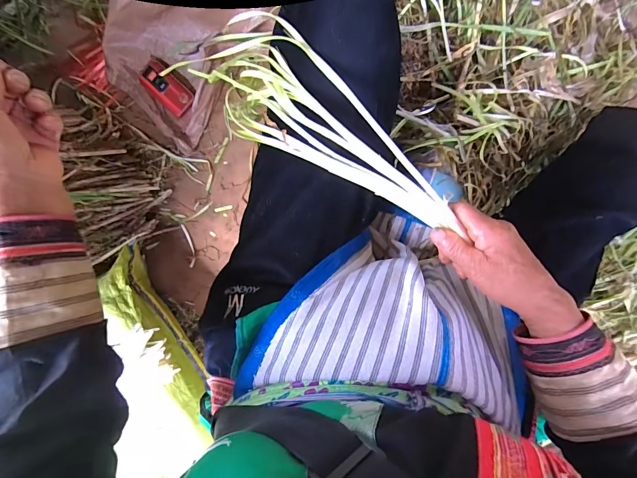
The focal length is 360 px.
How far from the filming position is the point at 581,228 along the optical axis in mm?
457

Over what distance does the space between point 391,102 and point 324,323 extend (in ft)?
0.89

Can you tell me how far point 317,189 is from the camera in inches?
13.84

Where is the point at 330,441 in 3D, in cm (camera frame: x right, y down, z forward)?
(0.7, 11.8, 21.1)

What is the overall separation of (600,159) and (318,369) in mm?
509

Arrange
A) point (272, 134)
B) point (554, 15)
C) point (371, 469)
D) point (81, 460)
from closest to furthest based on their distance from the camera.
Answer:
point (371, 469) → point (81, 460) → point (272, 134) → point (554, 15)

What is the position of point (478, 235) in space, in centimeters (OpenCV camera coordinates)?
(14.3, -0.3, 32.3)

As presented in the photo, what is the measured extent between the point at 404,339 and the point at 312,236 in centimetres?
13.2

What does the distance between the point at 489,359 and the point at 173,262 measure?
2.083 ft

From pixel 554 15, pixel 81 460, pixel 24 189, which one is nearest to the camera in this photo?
pixel 81 460

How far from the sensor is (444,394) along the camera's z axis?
11.61 inches

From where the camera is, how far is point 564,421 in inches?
12.16

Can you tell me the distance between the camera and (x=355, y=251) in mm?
414

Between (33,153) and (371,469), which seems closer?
(371,469)

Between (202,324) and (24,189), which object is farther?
(202,324)

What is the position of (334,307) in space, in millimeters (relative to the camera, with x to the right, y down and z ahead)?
(15, 62, 327)

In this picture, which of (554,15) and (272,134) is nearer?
(272,134)

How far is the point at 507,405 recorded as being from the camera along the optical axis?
316mm

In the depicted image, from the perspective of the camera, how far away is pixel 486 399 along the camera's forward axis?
29.6 centimetres

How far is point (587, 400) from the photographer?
11.36 inches

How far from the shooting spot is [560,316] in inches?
11.63

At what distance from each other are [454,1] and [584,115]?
0.943 feet

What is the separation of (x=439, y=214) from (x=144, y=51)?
664 millimetres
